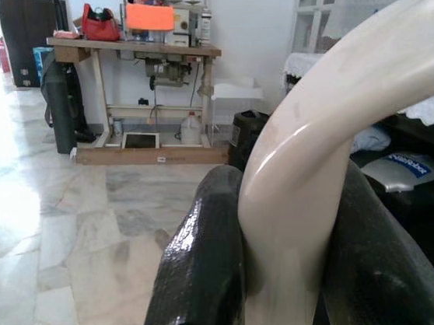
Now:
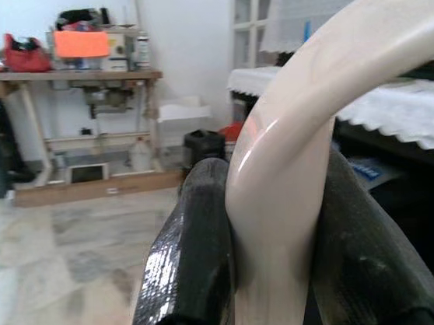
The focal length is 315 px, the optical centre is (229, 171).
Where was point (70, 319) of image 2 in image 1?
[116, 265]
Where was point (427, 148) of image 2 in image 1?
out of view
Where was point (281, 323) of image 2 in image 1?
on the gripper
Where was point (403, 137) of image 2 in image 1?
out of view
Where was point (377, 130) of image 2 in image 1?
out of view
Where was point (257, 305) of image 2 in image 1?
on the gripper
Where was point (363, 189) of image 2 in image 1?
on the gripper
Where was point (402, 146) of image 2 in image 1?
out of view
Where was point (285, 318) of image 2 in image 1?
on the gripper
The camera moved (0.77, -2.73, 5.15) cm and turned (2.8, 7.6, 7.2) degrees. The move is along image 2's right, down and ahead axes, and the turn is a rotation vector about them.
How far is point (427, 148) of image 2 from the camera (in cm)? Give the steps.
Match in image 1: out of view, so can't triangulate
Depth by eye ~ 79.4 cm
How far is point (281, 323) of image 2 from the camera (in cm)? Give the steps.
Match in image 1: it moves with the camera, so can't triangulate
Depth by eye ~ 8.4 cm
